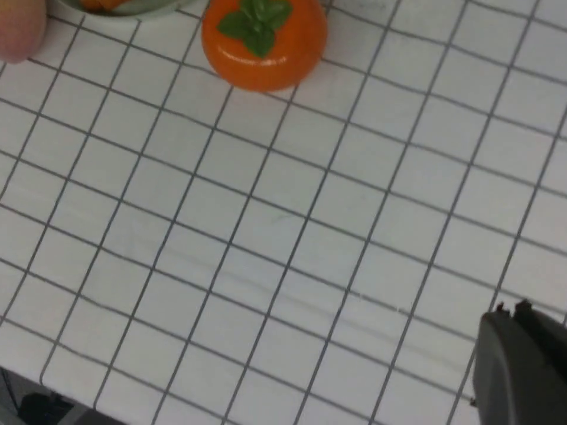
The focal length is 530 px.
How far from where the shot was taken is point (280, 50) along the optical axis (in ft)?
1.201

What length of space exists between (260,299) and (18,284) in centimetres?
19.7

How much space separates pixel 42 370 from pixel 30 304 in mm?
52

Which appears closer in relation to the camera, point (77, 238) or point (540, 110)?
point (540, 110)

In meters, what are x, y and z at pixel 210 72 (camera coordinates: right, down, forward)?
(-0.058, -0.111, 0.432)

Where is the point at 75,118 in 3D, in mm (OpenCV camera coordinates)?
(-170, -76, 448)

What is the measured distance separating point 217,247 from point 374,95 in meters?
0.166

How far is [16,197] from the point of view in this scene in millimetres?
446

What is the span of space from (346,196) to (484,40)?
6.10 inches

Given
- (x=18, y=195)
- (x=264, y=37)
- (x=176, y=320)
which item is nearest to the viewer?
(x=264, y=37)

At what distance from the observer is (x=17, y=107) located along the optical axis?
459mm

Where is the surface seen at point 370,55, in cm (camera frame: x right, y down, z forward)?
(6.7, -12.1, 41.2)

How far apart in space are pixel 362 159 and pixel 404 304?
111 mm

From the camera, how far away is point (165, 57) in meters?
0.441

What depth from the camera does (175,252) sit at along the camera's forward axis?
0.414 metres

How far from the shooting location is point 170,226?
1.375 feet

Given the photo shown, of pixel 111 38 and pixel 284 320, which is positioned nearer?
pixel 284 320

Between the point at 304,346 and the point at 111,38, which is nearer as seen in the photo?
the point at 304,346

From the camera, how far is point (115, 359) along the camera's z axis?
1.345ft

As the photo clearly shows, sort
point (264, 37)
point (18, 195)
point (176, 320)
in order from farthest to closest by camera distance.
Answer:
point (18, 195) > point (176, 320) > point (264, 37)

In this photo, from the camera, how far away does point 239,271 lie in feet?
1.321

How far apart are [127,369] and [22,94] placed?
24.5cm

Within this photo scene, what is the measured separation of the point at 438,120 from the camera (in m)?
0.394
